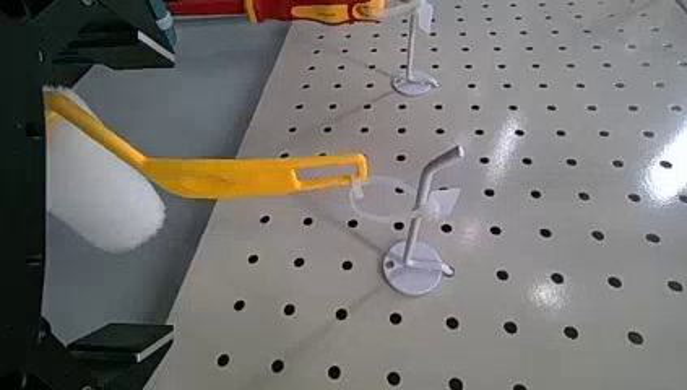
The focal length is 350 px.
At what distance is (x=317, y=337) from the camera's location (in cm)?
18.2

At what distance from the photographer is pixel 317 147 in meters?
0.27

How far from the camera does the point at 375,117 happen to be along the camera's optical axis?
0.28 meters

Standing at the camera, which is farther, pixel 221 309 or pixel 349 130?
pixel 349 130

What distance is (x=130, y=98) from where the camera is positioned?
384mm

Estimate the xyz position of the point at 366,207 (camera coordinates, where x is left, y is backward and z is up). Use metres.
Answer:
(-0.015, -0.230, -0.008)

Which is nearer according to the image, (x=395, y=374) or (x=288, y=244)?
(x=395, y=374)

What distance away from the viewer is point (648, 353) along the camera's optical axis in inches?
6.43

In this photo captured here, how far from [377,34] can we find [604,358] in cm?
32.8

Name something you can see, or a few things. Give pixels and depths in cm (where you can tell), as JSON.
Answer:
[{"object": "hook", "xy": [416, 228], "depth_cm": 16.1}, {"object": "sleeve", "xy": [95, 187]}, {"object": "yellow handle", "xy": [244, 171]}]

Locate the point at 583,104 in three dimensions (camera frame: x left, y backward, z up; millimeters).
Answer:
(-187, -271, 70)

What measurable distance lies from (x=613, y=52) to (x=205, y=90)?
15.54 inches

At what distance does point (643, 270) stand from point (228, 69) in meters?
0.41

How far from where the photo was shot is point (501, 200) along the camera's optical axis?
0.22 metres

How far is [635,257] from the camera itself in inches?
7.57

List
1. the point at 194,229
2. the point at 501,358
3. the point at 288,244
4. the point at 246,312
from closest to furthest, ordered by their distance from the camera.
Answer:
the point at 501,358 < the point at 246,312 < the point at 288,244 < the point at 194,229

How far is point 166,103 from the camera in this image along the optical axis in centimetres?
37.2
